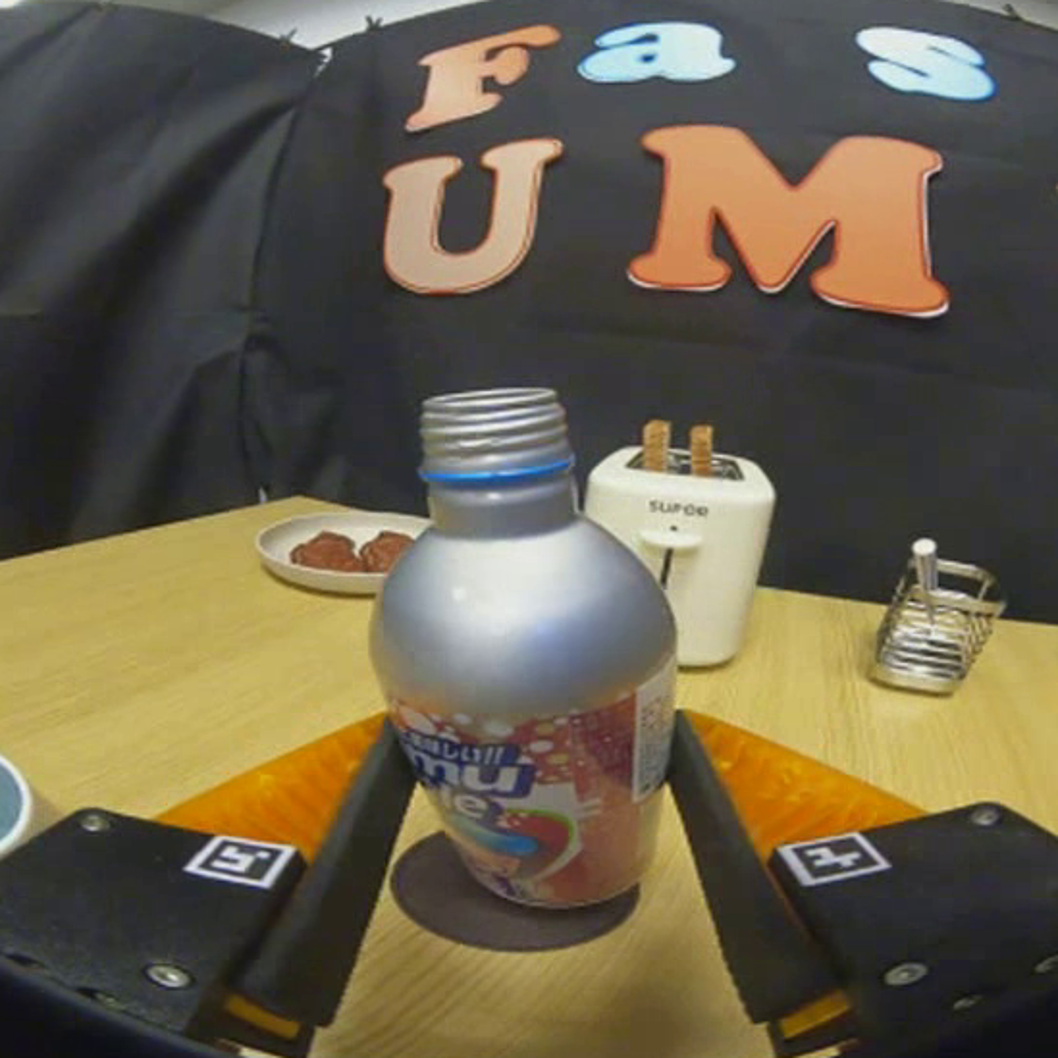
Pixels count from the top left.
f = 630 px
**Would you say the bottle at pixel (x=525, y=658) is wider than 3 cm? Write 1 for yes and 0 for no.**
1

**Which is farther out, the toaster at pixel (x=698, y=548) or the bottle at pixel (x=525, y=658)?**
toaster

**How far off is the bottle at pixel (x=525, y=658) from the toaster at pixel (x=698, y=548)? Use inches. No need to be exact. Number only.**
12

